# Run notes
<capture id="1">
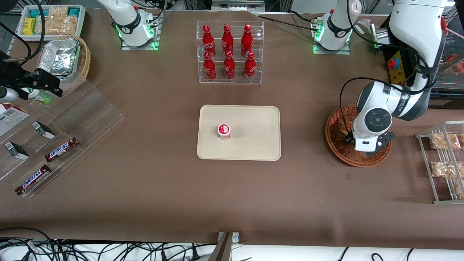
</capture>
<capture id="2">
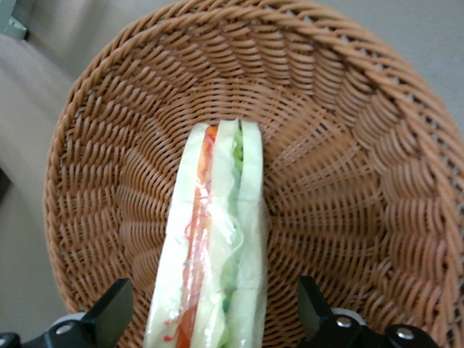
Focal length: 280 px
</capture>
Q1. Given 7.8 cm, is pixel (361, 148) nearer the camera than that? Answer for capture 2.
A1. No

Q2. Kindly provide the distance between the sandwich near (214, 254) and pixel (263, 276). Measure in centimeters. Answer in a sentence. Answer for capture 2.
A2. The vector from the sandwich near (214, 254) to pixel (263, 276) has a length of 2.9 cm.

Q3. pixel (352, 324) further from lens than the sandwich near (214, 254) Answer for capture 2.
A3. No

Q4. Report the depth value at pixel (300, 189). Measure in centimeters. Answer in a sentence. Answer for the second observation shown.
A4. The range from the camera to pixel (300, 189) is 19.9 cm.

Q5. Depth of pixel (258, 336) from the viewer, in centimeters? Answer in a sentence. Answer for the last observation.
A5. In camera coordinates, pixel (258, 336) has a depth of 13.2 cm.

